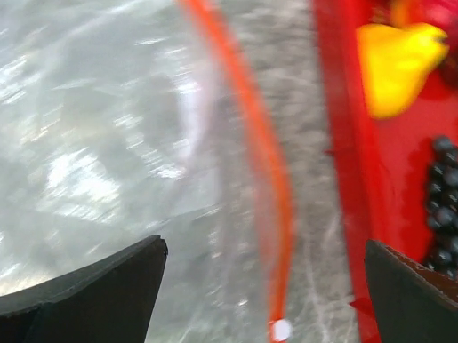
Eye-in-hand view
Q1. Do you need to move left to be aligned with the zip-top bag at pixel 102,149?
A1. yes

Q2. distance gripper fingertips→the white slider at pixel 279,329? Measure in mm.
A2. 160 mm

Q3. What distance along the pointing axis separates the jaws from the zip-top bag at pixel 102,149? Measure in mm.
A3. 111 mm

